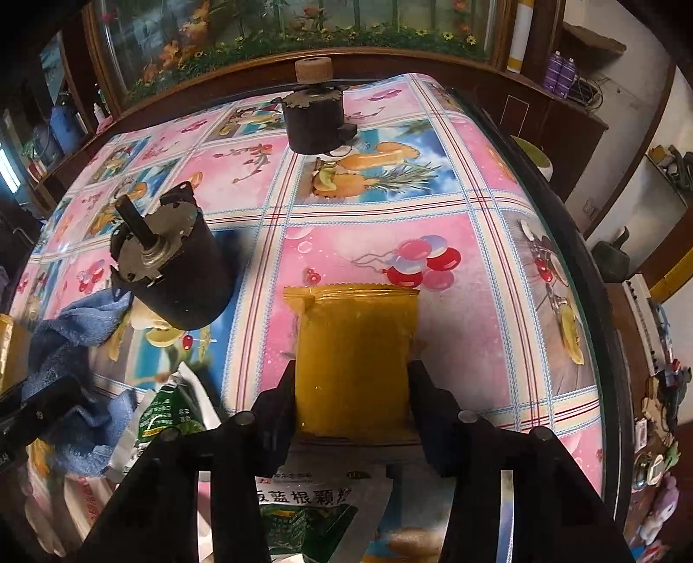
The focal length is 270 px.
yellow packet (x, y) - (x=353, y=360)
